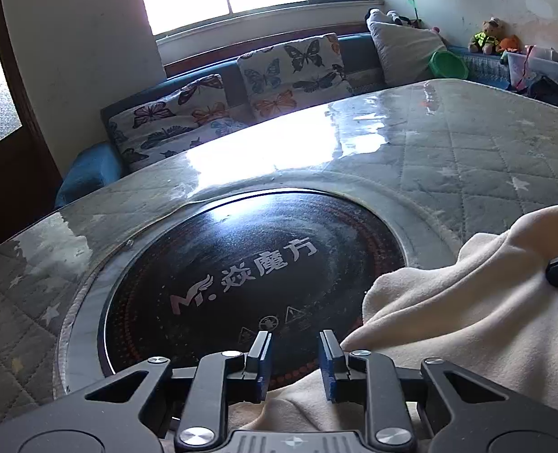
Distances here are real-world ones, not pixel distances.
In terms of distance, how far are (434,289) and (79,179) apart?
1.214m

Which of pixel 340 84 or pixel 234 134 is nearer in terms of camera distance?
pixel 234 134

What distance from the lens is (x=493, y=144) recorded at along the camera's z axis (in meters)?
0.328

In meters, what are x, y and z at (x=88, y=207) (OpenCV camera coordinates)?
(-0.278, -0.033, 0.435)

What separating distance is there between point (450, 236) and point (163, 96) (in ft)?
5.570

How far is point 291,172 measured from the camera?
35.6 centimetres

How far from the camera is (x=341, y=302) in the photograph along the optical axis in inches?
7.76

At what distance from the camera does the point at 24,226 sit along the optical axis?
1697 mm

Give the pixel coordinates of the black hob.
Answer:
[248, 271]

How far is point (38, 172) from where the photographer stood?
5.350 feet

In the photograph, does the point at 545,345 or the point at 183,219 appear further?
the point at 183,219

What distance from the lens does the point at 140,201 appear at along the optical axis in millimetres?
394

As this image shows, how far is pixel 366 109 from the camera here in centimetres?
49.9

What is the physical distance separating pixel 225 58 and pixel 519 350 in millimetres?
2302

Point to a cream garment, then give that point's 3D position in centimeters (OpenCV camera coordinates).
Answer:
[497,326], at (9.8, 4.3, 12.3)

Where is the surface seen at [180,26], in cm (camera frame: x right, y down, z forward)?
(-74.6, -152.1, 213.5)

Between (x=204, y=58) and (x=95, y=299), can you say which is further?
(x=204, y=58)

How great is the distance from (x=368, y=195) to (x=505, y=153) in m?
0.181

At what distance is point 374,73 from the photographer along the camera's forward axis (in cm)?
194.3
